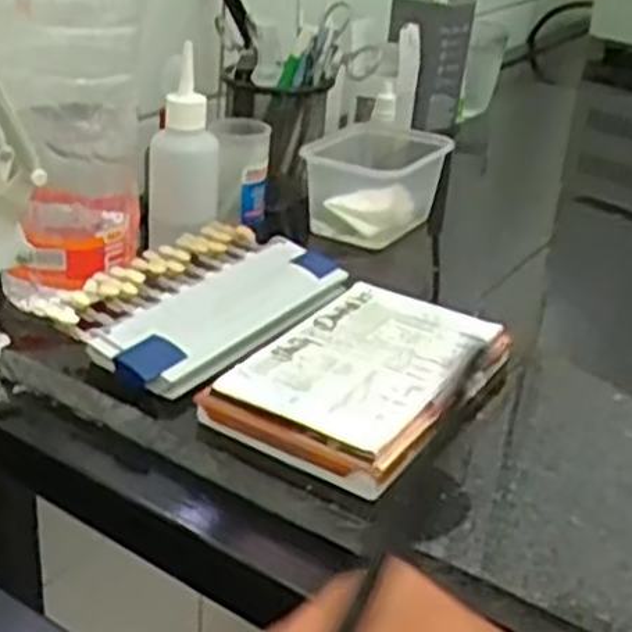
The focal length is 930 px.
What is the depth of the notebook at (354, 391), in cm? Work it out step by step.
Opposite edges: (197, 415), (511, 341)
Physical span ≈ 15.7 cm
Span in pixels = √((511 - 197)² + (415 - 341)²) = 323 px
Depth = focal length × physical span / span in pixels = 930 × 15.7 / 323 = 45.2 cm
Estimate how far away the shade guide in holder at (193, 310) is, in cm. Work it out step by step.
Opposite edges: (41, 306), (346, 273)
Physical span ≈ 17.3 cm
Span in pixels = √((346 - 41)² + (306 - 273)²) = 307 px
Depth = focal length × physical span / span in pixels = 930 × 17.3 / 307 = 52.4 cm
